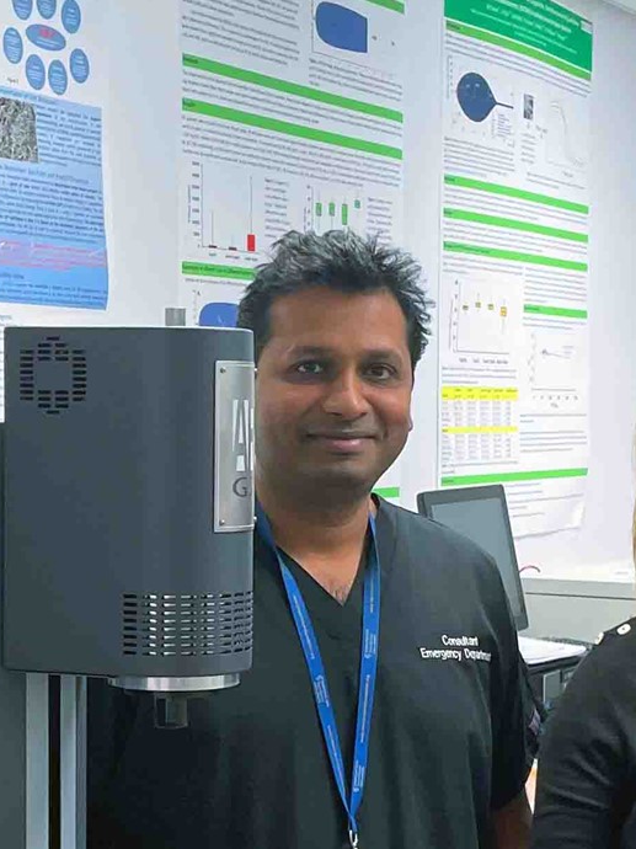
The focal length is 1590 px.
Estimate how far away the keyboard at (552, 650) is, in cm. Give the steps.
Edges: (517, 640), (587, 651)
Actual size ≈ 14.7 cm
Apparent size = √((587 − 517)² + (651 − 640)²) = 71 px
Distance = focal length × actual size / apparent size = 1590 × 14.7 / 71 = 329.2 cm
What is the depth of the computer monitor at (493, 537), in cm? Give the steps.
Edges: (490, 484), (519, 631)
Actual size ≈ 32.9 cm
Apparent size = √((519 − 490)² + (631 − 484)²) = 150 px
Distance = focal length × actual size / apparent size = 1590 × 32.9 / 150 = 348.7 cm
